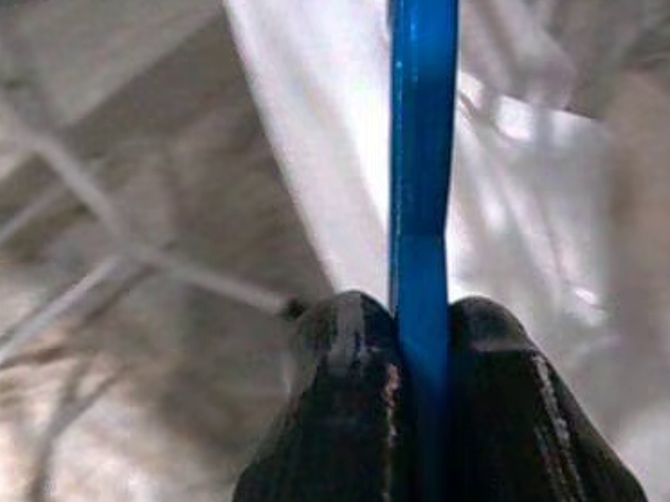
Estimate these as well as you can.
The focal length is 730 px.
Calculate the distance from the spot at pixel [184, 429] to the spot at pixel [665, 313]. Measure in cm. Tell me briefly. -> 56.4 cm or so.
Does the spot at pixel [636, 263] appear deeper in the image than the spot at pixel [159, 277]? -> no
Find the distance between the spot at pixel [665, 313] and the camera. Measure in cm. Tell me briefly. -> That's 79.2 cm.
Could you estimate how far the spot at pixel [54, 488] is from the camera, in cm? Tell me briefly. -> Somewhere near 84.6 cm.
What distance is there between the spot at pixel [636, 263] and the spot at pixel [47, 477], in cm? Tell me briefly. -> Around 74.0 cm.
Checking: how far is the spot at pixel [184, 429] from my camera right now, in cm? Tell me briefly. -> The depth is 84.7 cm.
For this image, determine the depth of the spot at pixel [47, 477]. Measure in cm. Tell me briefly. -> It's 85.9 cm away.
